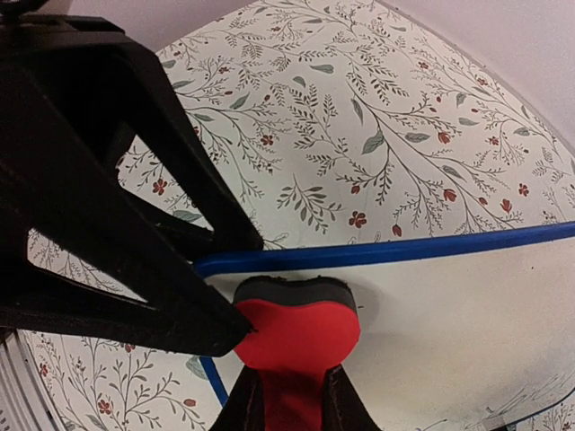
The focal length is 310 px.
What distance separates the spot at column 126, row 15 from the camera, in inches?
14.1
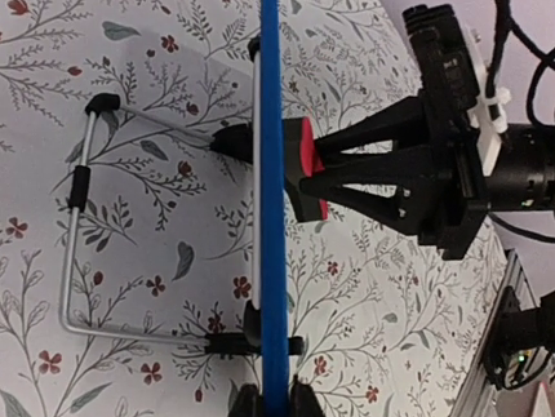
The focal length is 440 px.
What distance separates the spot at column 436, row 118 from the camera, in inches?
9.4
